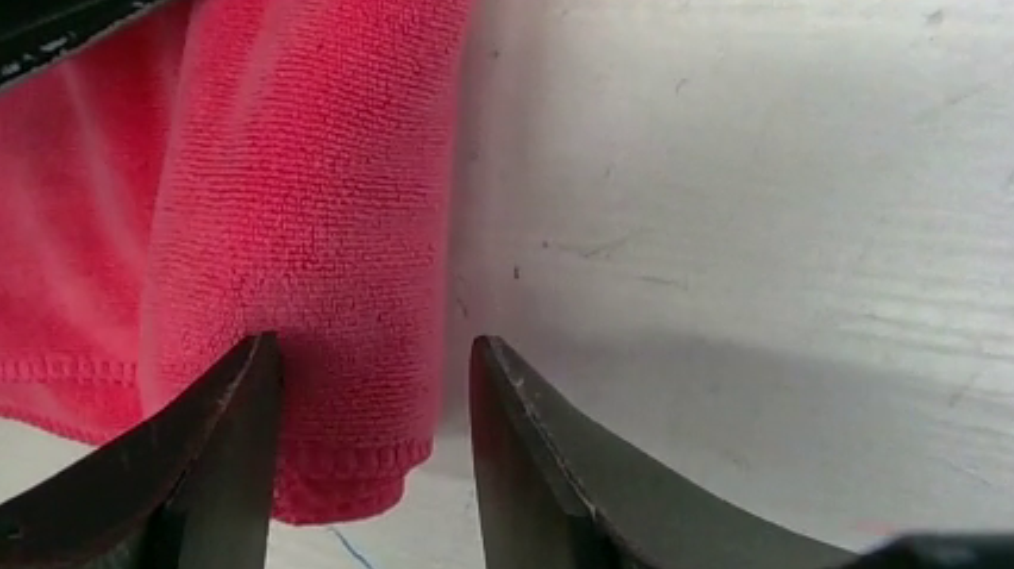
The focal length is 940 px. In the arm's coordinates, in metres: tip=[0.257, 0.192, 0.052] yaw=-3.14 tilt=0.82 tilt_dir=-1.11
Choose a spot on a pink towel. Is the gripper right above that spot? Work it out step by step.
Pink towel: at (232, 172)
Spot straight below the gripper: (391, 347)
Offset right in the image ~ -0.024 m
Offset up in the image ~ 0.029 m
Image right, in the arm's axes = (cos(yaw), sin(yaw)) = (cos(-3.14), sin(-3.14)) = (-1.000, -0.002)
Image up, in the arm's axes = (-sin(yaw), cos(yaw)) = (0.002, -1.000)
Move = offset right * image right + offset up * image up = -0.024 * (-1.000, -0.002) + 0.029 * (0.002, -1.000) = (0.024, -0.029) m
Target = tip + move = (0.257, 0.192) + (0.024, -0.029) = (0.281, 0.163) m
Distance to move = sqrt(0.024**2 + (-0.029)**2) = 0.038 m
Lined up (within 0.02 m)? 0.038 >= 0.02, so no
